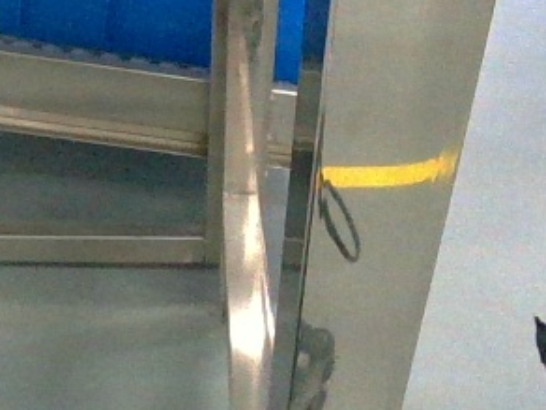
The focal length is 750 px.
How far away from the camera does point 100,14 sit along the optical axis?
0.84m

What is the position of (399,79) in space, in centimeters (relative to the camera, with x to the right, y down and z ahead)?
(3.0, -3.1, 18.7)

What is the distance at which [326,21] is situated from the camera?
178 millimetres

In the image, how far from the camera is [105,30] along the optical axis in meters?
0.86

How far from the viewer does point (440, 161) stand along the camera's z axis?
0.660 ft

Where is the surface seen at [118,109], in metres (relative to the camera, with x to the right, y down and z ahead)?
(-0.184, -0.113, 0.864)

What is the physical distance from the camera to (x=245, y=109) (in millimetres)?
778

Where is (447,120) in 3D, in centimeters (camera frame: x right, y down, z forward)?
(4.4, -2.2, 19.7)

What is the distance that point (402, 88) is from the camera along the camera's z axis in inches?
7.44

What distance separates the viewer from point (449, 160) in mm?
204

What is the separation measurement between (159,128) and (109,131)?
0.201ft

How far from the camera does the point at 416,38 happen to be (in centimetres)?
18.0

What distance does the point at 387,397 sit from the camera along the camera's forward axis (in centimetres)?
27.8
